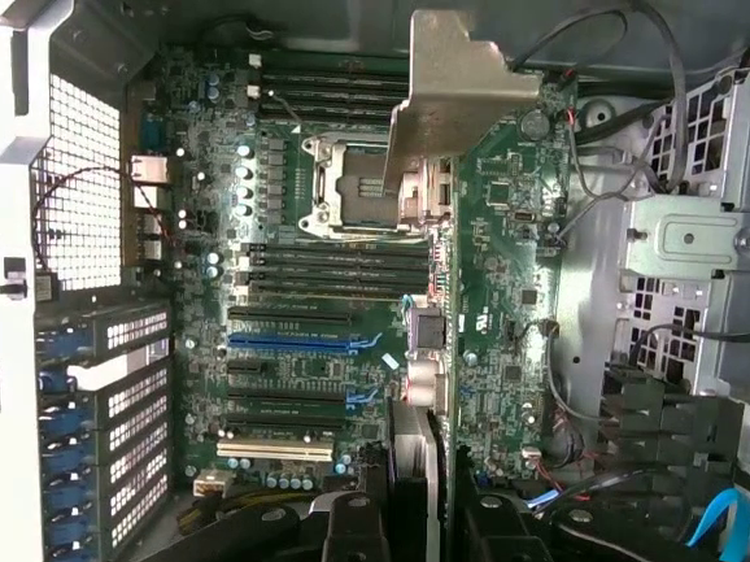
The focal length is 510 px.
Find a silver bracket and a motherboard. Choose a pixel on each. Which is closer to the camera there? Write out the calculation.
Silver bracket: pixel (679, 236), depth ≈ 29.9 cm
Motherboard: pixel (332, 299), depth ≈ 37.7 cm
Depths: 29.9 < 37.7
Closer to the camera: silver bracket
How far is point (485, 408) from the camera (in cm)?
39.2
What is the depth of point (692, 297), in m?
0.322
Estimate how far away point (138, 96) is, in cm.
33.5
